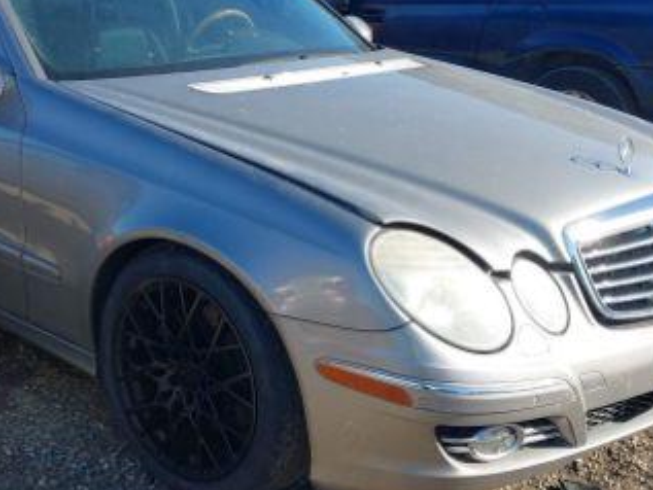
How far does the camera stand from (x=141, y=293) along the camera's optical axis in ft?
10.1

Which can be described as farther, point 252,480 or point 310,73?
point 310,73

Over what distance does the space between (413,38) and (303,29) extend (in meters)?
2.71

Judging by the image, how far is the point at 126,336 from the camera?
3.16 m

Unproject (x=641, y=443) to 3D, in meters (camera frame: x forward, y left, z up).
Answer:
(3.61, -0.97, -0.62)

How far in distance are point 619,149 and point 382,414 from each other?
4.17 ft

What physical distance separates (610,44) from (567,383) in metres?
3.82

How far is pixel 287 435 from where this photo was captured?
2832 mm

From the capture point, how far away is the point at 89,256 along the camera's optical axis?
3173 mm

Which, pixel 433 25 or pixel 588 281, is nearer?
pixel 588 281

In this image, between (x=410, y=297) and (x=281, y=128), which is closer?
(x=410, y=297)

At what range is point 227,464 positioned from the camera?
300 centimetres

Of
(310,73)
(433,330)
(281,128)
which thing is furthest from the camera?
(310,73)

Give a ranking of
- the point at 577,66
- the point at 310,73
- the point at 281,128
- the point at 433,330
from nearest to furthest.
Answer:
the point at 433,330 < the point at 281,128 < the point at 310,73 < the point at 577,66

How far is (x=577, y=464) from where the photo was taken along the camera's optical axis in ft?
11.4

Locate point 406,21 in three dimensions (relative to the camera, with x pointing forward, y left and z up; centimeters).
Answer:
(690, -48, 135)

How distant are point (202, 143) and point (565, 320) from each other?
104 cm

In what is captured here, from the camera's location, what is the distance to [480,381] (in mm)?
2649

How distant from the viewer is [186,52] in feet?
12.5

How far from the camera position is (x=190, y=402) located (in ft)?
10.0

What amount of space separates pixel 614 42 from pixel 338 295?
4.00m

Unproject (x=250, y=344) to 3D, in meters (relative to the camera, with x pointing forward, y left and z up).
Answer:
(2.81, 0.19, -0.25)

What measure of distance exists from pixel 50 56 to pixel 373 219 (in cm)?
135
